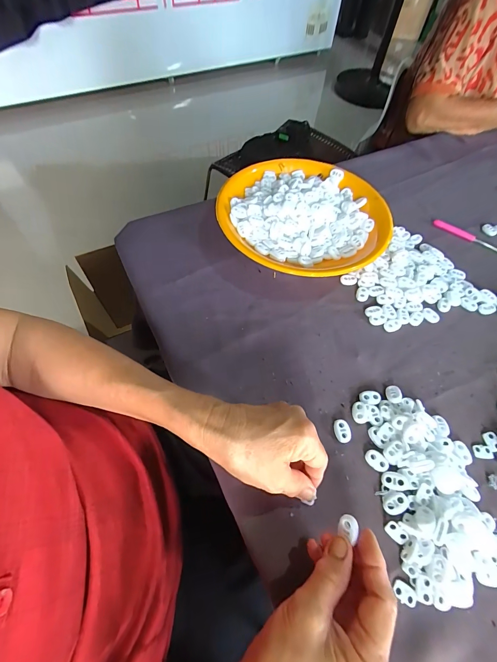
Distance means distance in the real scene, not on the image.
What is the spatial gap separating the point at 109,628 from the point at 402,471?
0.896 feet

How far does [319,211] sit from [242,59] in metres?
2.373

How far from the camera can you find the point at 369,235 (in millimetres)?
436

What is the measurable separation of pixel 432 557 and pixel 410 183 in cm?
56.8

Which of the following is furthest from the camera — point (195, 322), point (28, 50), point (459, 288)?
point (28, 50)

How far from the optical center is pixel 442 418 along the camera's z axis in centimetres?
32.6

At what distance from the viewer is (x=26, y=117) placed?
174.0 cm

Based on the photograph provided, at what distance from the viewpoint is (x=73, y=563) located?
220 mm

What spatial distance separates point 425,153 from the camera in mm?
616

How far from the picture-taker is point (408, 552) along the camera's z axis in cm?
26.1

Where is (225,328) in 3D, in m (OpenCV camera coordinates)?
(-0.028, -0.003, 0.372)

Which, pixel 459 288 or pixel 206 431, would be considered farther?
pixel 459 288

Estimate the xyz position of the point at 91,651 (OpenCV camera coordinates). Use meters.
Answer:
(-0.111, 0.227, 0.219)

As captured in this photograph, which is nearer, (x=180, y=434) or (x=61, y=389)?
(x=180, y=434)

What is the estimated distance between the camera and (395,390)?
13.18 inches

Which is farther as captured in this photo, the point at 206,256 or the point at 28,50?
the point at 28,50

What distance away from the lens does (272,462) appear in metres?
0.230

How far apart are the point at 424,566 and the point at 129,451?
27.7 centimetres

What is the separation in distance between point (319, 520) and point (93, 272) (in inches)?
29.78

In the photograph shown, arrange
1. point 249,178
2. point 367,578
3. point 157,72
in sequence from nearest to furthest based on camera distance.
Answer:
point 367,578, point 249,178, point 157,72

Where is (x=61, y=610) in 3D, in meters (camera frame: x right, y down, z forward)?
(-0.124, 0.185, 0.205)

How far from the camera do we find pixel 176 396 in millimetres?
250

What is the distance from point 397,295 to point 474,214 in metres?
0.265
